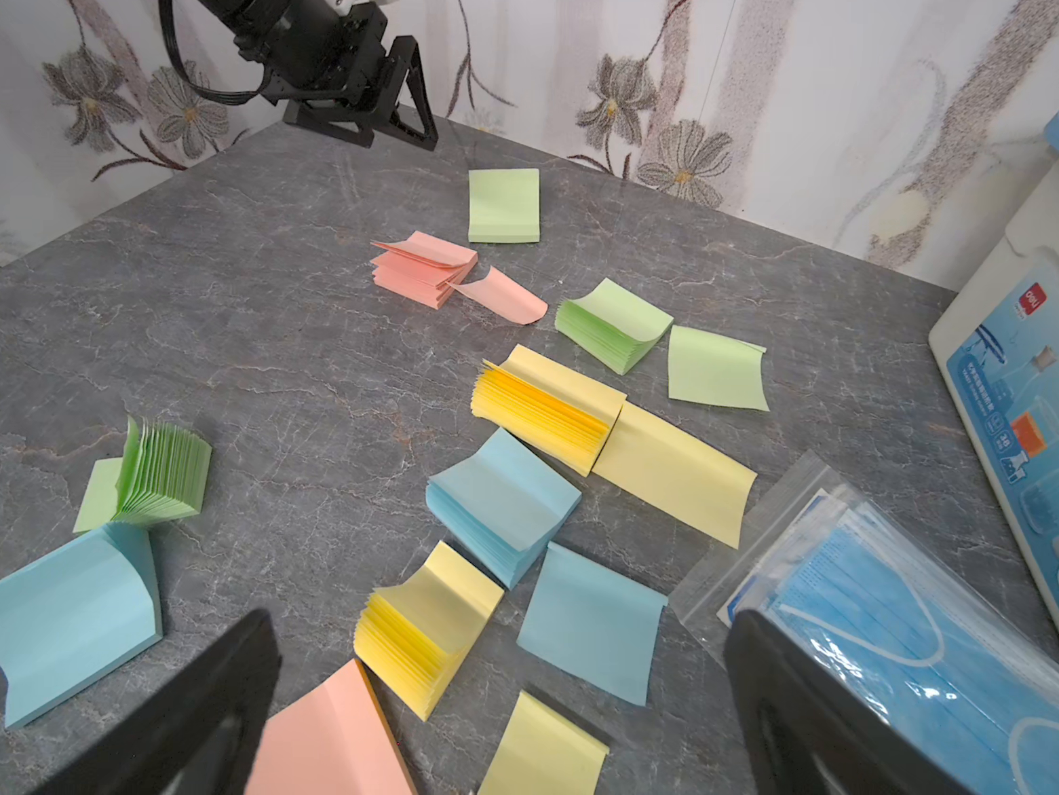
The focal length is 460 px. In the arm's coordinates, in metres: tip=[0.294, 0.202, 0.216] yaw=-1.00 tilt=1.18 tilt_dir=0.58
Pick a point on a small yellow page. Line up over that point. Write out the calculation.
Small yellow page: pixel (541, 753)
Spot straight below the gripper: (515, 740)
Error right in the image: about 0.014 m
Error up in the image: about -0.006 m
Image right, in the arm's axes = (cos(yaw), sin(yaw)) = (cos(-1.00), sin(-1.00)) = (0.540, -0.841)
Image up, in the arm's axes = (-sin(yaw), cos(yaw)) = (0.841, 0.540)
Move = error right * image right + error up * image up = 0.014 * (0.540, -0.841) + (-0.006) * (0.841, 0.540) = (0.003, -0.015) m
Goal = tip + move = (0.294, 0.202) + (0.003, -0.015) = (0.297, 0.187) m
Length of the move = sqrt(0.003^2 + (-0.015)^2) = 0.015 m
Lined up to begin with (within 0.02 m)? 0.015 < 0.02, so yes
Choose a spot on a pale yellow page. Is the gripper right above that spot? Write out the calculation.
Pale yellow page: pixel (676, 470)
Spot straight below the gripper: (515, 740)
Error right in the image: about 0.124 m
Error up in the image: about 0.152 m
Image right, in the arm's axes = (cos(yaw), sin(yaw)) = (cos(-1.00), sin(-1.00)) = (0.540, -0.841)
Image up, in the arm's axes = (-sin(yaw), cos(yaw)) = (0.841, 0.540)
Move = error right * image right + error up * image up = 0.124 * (0.540, -0.841) + 0.152 * (0.841, 0.540) = (0.195, -0.022) m
Goal = tip + move = (0.294, 0.202) + (0.195, -0.022) = (0.489, 0.180) m
Length of the move = sqrt(0.195^2 + (-0.022)^2) = 0.196 m
Lined up (within 0.02 m)? 0.196 >= 0.02, so no
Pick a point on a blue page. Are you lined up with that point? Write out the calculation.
Blue page: pixel (591, 622)
Spot straight below the gripper: (515, 740)
Error right in the image: about 0.048 m
Error up in the image: about 0.055 m
Image right, in the arm's axes = (cos(yaw), sin(yaw)) = (cos(-1.00), sin(-1.00)) = (0.540, -0.841)
Image up, in the arm's axes = (-sin(yaw), cos(yaw)) = (0.841, 0.540)
Move = error right * image right + error up * image up = 0.048 * (0.540, -0.841) + 0.055 * (0.841, 0.540) = (0.072, -0.011) m
Goal = tip + move = (0.294, 0.202) + (0.072, -0.011) = (0.366, 0.191) m
Length of the move = sqrt(0.072^2 + (-0.011)^2) = 0.073 m
Lined up (within 0.02 m)? 0.073 >= 0.02, so no
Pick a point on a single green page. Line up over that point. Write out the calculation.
Single green page: pixel (716, 369)
Spot straight below the gripper: (515, 740)
Error right in the image: about 0.181 m
Error up in the image: about 0.245 m
Image right, in the arm's axes = (cos(yaw), sin(yaw)) = (cos(-1.00), sin(-1.00)) = (0.540, -0.841)
Image up, in the arm's axes = (-sin(yaw), cos(yaw)) = (0.841, 0.540)
Move = error right * image right + error up * image up = 0.181 * (0.540, -0.841) + 0.245 * (0.841, 0.540) = (0.304, -0.020) m
Goal = tip + move = (0.294, 0.202) + (0.304, -0.020) = (0.598, 0.182) m
Length of the move = sqrt(0.304^2 + (-0.020)^2) = 0.305 m
Lined up to begin with (within 0.02 m)? 0.305 >= 0.02, so no
